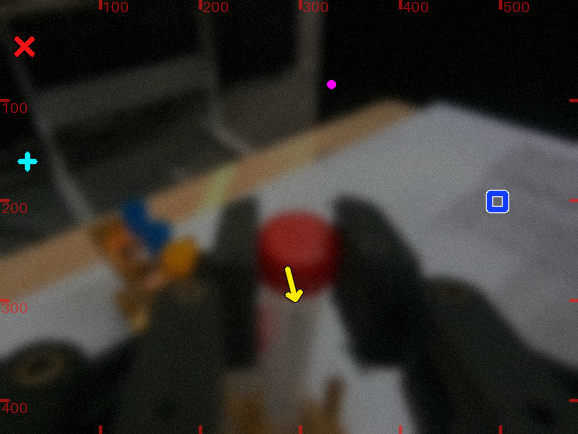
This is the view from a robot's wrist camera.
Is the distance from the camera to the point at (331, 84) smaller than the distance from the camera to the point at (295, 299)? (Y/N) N
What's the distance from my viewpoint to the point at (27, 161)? Around 171.9 centimetres
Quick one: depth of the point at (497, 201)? Around 38.4 centimetres
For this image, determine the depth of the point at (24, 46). Around 153.6 centimetres
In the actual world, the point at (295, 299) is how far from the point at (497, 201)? Around 35.2 centimetres
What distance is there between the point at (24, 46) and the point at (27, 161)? Around 50.1 centimetres
